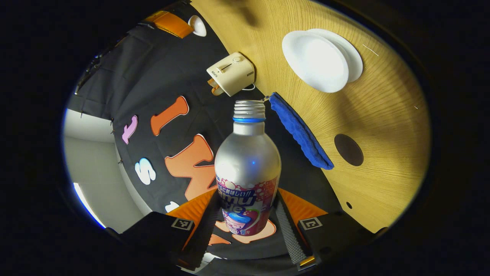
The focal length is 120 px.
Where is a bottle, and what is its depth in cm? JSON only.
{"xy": [247, 160], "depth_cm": 8.9}
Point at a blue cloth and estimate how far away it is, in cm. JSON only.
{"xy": [291, 120], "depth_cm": 37.0}
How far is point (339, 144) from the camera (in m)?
0.22
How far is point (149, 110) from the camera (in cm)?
57.2
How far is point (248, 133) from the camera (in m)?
0.10
